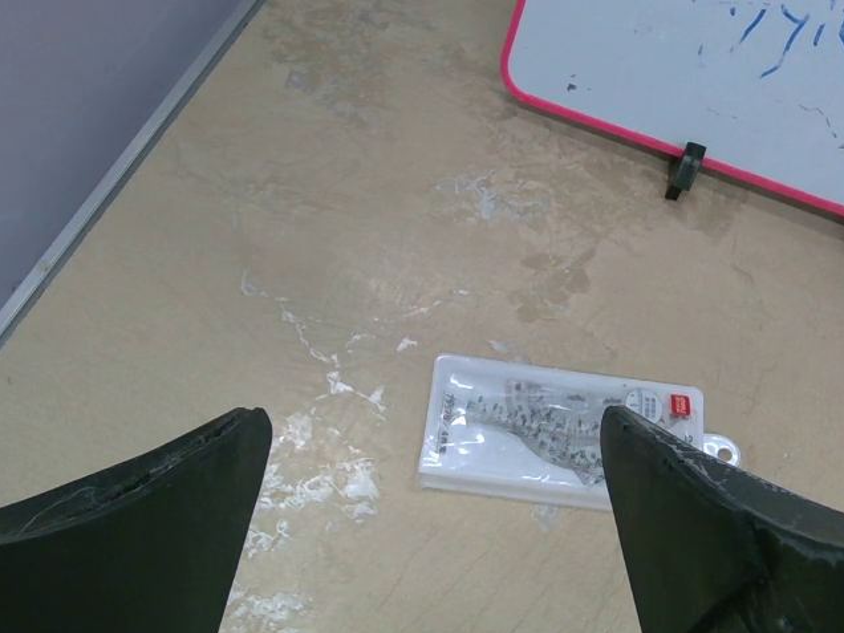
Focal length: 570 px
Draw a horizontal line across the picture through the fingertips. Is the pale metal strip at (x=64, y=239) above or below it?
The pale metal strip at (x=64, y=239) appears above the fingertips in the picture.
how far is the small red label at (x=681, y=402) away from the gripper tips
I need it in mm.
From the end effector fingertips to the small red label at (x=681, y=402) it is 261 mm.
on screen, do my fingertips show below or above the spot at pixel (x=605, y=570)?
In the picture, the fingertips are above the spot at pixel (x=605, y=570).
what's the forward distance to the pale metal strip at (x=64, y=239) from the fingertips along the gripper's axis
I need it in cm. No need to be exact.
In the pointing direction, the distance still to close between the jaws and the pale metal strip at (x=64, y=239) is 21 cm.
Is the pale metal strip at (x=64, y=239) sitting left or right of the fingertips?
With the gripper as reference, the pale metal strip at (x=64, y=239) sits to the left.
